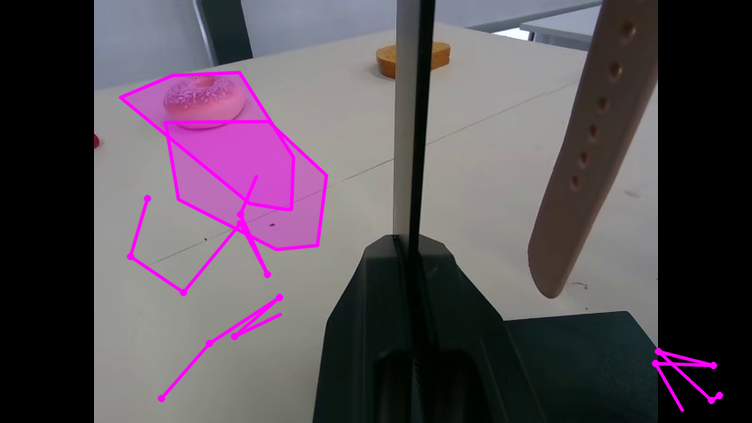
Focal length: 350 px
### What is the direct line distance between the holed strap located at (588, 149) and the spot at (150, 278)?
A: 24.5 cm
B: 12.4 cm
A

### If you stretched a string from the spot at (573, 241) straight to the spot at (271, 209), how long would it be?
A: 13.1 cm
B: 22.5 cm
B

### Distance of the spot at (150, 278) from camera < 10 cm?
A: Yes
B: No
B

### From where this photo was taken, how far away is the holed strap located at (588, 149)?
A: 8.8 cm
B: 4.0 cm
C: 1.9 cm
A

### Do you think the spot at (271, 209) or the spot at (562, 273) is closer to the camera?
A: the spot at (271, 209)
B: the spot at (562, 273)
B

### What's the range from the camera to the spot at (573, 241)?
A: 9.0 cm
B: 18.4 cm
A

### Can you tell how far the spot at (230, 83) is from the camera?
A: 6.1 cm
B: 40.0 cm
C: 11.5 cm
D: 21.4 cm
B

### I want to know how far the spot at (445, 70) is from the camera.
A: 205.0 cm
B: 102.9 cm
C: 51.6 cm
C

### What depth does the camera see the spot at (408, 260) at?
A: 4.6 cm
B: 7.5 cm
B

